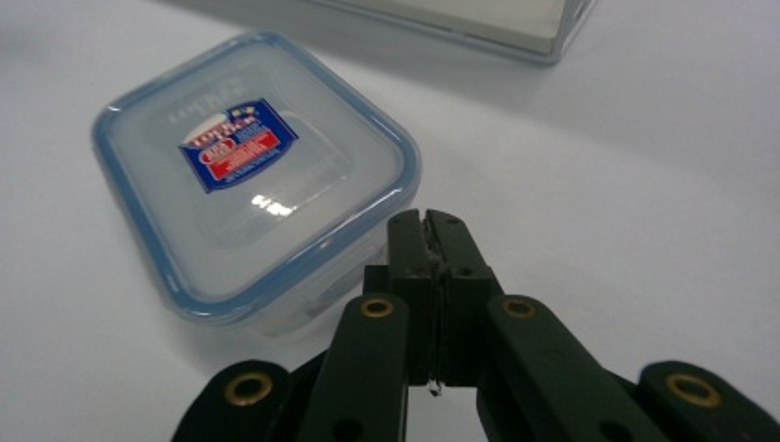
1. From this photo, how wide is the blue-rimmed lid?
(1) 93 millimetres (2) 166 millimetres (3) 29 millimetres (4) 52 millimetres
1
